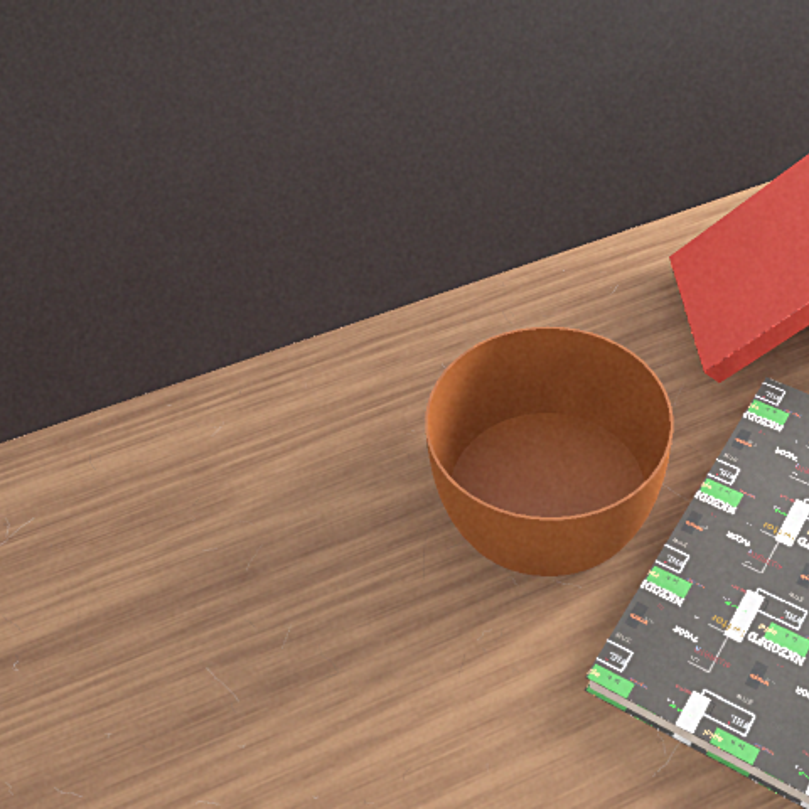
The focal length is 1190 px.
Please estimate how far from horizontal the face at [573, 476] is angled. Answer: 0°.
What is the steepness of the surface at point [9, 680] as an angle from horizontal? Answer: 0°.
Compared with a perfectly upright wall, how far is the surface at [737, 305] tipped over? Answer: 47°.
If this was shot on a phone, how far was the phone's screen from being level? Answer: 40°.
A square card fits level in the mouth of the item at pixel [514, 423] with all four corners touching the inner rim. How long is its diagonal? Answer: 11 centimetres.
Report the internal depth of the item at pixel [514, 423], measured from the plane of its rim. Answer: 6 centimetres.
